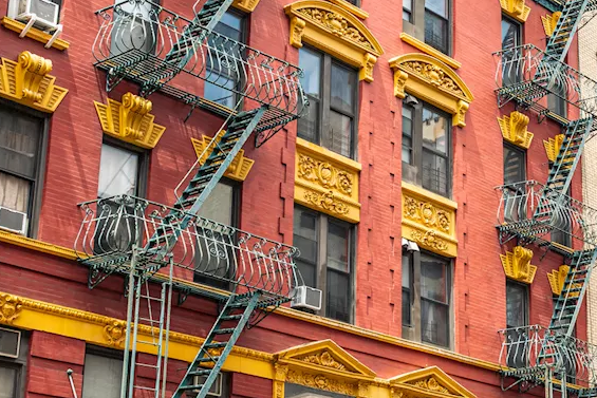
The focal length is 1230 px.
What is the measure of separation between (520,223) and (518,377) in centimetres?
355

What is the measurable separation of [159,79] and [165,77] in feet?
0.51

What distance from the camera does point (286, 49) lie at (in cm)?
2439

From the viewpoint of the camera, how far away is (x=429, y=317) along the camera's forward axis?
1040 inches

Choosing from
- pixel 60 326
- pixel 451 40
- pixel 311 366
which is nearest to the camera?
pixel 60 326

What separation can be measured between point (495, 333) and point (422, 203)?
3574 millimetres

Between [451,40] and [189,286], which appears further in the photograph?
[451,40]

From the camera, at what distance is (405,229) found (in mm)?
25964

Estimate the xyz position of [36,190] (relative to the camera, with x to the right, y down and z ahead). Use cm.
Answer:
(-406, -13, 1980)

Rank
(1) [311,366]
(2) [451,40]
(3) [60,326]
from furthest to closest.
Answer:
(2) [451,40], (1) [311,366], (3) [60,326]

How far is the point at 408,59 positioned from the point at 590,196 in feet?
24.9

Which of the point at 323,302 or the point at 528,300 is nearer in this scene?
the point at 323,302

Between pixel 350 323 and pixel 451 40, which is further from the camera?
pixel 451 40

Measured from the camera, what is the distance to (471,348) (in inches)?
1056

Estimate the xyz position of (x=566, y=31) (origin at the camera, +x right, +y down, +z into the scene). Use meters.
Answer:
(6.96, -4.38, 31.38)

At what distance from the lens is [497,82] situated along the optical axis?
29.7 meters

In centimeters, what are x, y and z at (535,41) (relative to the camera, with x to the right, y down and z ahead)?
(610, -408, 3128)

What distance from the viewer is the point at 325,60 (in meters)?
25.3

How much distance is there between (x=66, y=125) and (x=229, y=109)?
3.40 meters

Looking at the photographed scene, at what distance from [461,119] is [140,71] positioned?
9.50 metres

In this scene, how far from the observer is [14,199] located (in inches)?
769

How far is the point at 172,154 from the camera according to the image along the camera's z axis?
21782mm

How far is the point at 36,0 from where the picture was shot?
65.6 feet
